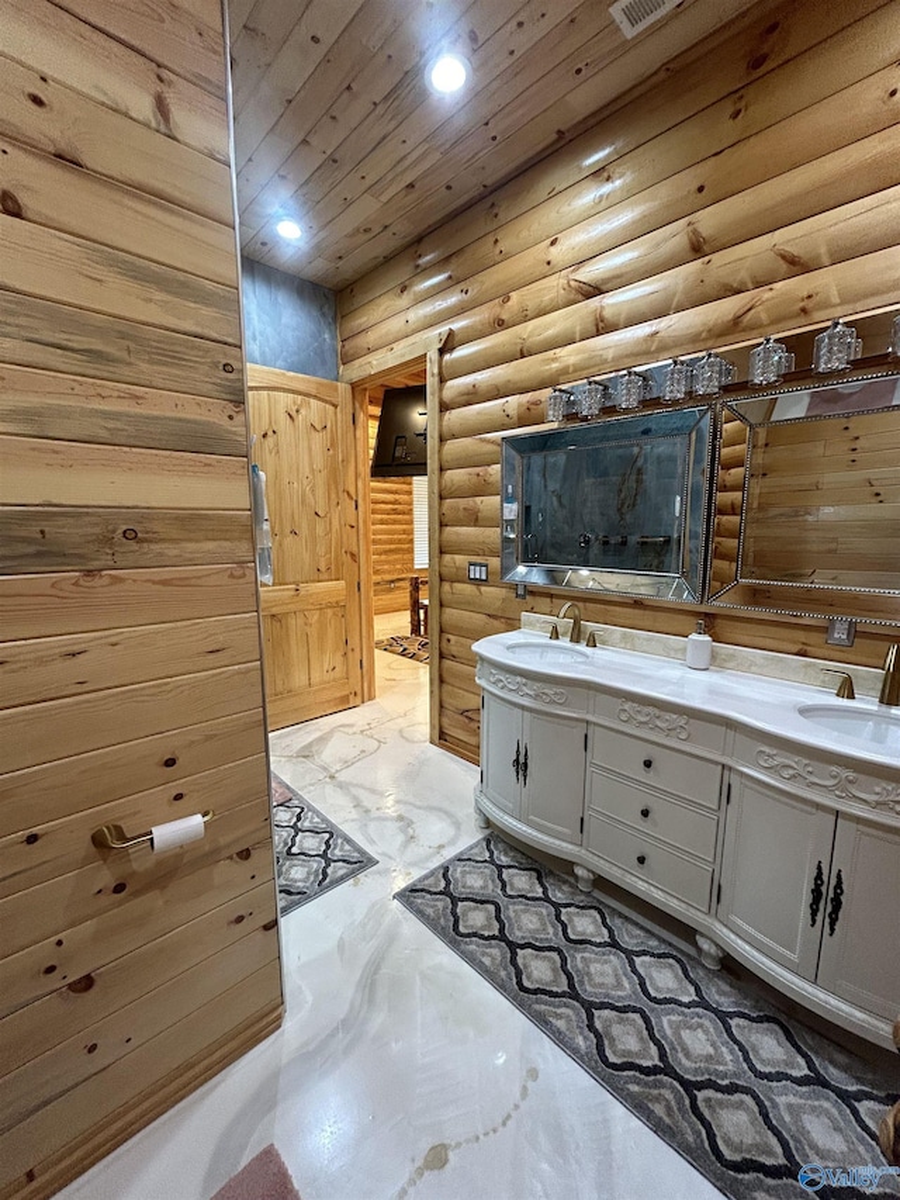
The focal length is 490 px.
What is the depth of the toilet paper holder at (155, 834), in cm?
109.1
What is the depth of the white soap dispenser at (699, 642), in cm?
191.0
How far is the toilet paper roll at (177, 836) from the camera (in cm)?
114.7
